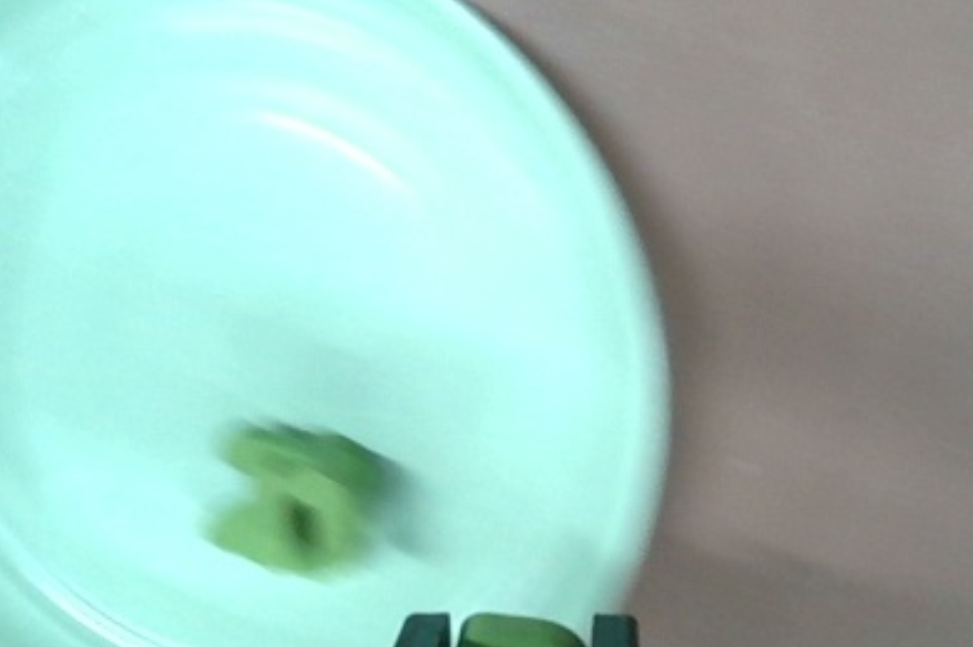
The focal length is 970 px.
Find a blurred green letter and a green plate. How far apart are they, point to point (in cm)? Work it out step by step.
Blurred green letter: at (302, 493), depth ~ 21.0 cm
Green plate: at (26, 230), depth ~ 22.6 cm
Offset across the image ~ 9.2 cm
Depth offset = 22.6 - 21.0 = 1.6 cm
Distance = sqrt(offset across the image**2 + depth offset**2) = sqrt(9.2**2 + 1.6**2) = 9.3 cm
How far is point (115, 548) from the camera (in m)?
0.24
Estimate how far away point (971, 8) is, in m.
0.20
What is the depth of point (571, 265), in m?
0.21
